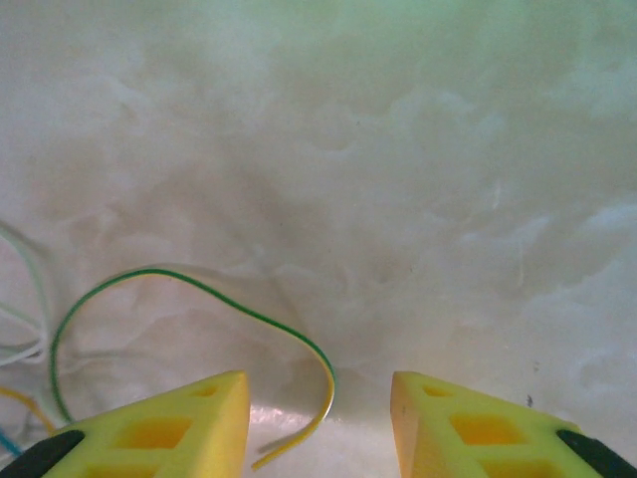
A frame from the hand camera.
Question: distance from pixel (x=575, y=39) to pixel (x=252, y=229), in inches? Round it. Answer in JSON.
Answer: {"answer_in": 3}

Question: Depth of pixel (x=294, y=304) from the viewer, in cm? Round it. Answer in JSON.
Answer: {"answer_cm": 10}

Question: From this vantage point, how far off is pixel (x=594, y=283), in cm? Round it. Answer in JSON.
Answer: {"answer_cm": 9}

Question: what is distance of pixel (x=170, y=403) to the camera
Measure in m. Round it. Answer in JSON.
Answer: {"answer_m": 0.07}

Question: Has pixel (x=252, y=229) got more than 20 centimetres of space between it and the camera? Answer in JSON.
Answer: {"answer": false}

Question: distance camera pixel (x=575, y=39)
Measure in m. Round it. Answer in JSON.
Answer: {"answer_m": 0.09}

